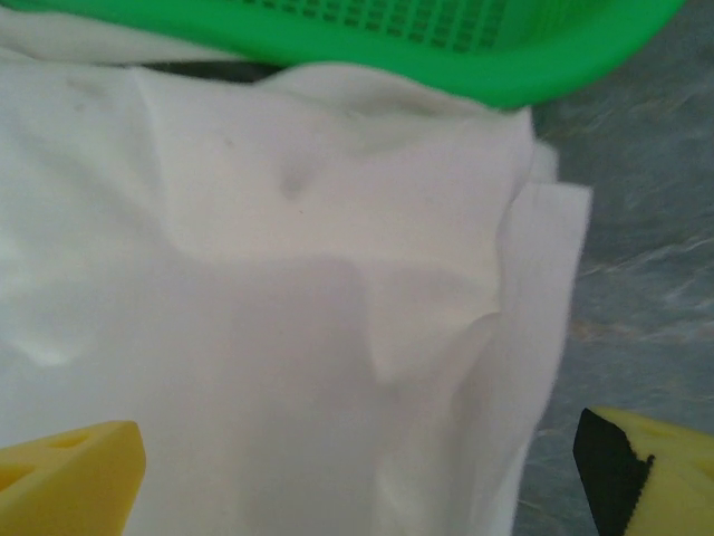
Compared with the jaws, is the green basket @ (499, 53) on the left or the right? right
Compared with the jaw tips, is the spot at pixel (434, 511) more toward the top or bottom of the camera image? bottom
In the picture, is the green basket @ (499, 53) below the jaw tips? no
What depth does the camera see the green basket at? 12.5 cm
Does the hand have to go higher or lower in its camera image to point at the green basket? up
